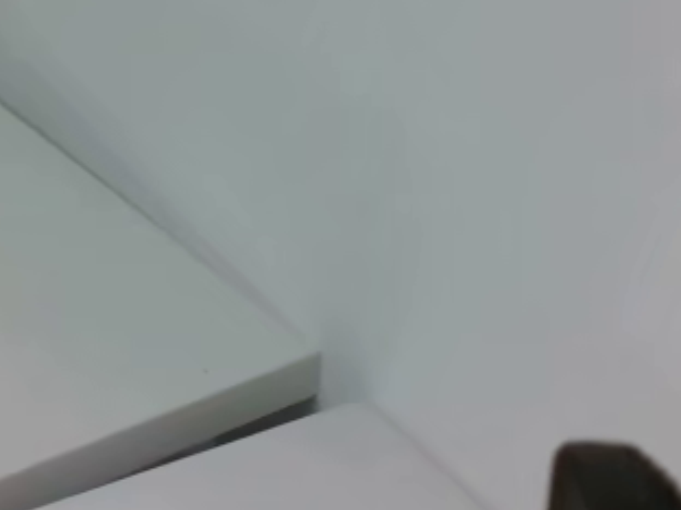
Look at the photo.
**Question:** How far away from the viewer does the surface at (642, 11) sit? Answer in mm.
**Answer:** 509

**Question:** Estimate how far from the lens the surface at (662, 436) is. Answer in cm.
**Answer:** 57.4

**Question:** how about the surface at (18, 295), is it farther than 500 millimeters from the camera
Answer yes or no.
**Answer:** Yes

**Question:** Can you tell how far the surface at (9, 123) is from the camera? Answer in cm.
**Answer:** 96.1

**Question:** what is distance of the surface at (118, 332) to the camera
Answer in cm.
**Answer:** 75.2

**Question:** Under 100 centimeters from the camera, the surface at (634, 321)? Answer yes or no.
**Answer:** Yes

